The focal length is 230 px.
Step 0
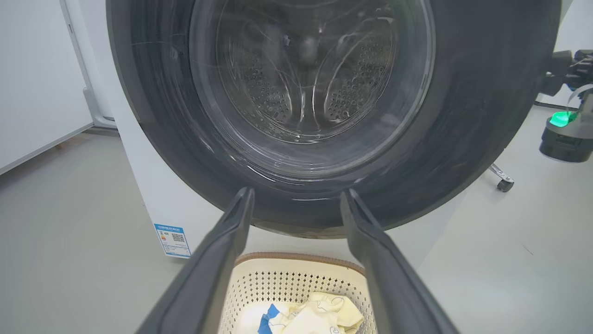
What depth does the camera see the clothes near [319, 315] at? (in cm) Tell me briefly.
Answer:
35.2 centimeters, roughly.
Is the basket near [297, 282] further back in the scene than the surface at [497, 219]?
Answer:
no
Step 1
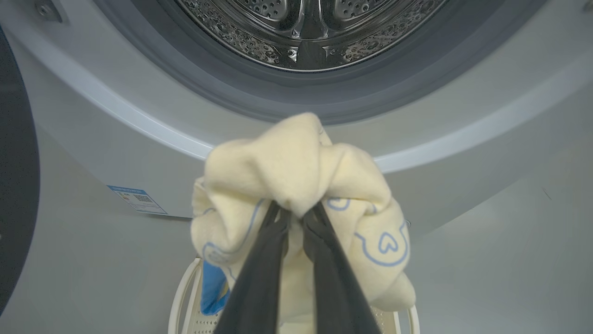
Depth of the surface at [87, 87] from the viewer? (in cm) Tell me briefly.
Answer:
Somewhere near 20.5 centimeters.
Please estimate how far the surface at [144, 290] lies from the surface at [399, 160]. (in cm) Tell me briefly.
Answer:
Roughly 46.5 centimeters.
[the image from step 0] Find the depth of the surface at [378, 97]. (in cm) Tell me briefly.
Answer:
Looks like 33.6 centimeters.
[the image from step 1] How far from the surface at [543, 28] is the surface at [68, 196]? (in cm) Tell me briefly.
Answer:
They're about 76.0 centimeters apart.
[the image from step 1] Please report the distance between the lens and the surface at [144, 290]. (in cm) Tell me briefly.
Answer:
39.1 centimeters, roughly.
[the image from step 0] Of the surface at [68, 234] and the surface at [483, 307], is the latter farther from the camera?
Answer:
no
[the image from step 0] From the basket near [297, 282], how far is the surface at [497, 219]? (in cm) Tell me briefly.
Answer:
Just about 77.8 centimeters.
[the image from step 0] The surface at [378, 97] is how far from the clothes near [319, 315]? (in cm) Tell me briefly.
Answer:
About 34.6 centimeters.
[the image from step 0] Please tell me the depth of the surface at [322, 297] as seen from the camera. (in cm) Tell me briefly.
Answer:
Roughly 43.9 centimeters.
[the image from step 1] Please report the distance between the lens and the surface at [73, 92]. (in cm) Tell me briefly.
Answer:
The camera is 20.2 centimeters from the surface at [73, 92].
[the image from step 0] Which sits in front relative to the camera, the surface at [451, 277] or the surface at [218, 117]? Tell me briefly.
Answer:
the surface at [218, 117]
